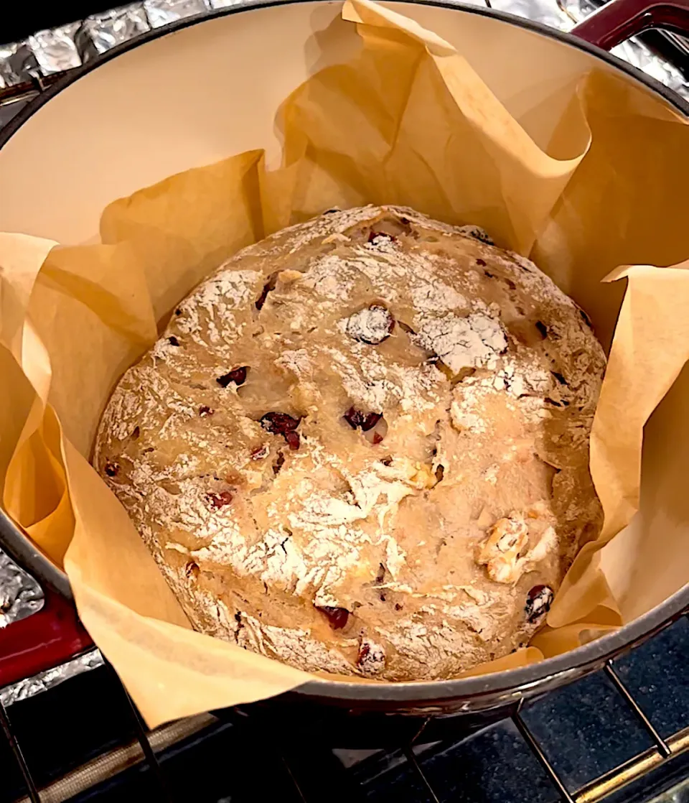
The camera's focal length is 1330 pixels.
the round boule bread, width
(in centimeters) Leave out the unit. 19.5
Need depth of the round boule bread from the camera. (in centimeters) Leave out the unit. 52.2
